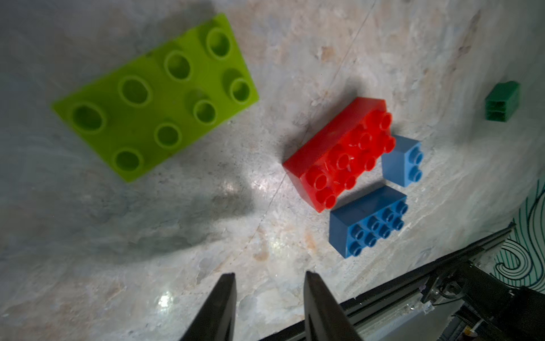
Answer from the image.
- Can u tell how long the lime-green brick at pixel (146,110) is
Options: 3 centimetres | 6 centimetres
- 6 centimetres
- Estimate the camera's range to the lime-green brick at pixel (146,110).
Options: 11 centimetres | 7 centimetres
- 7 centimetres
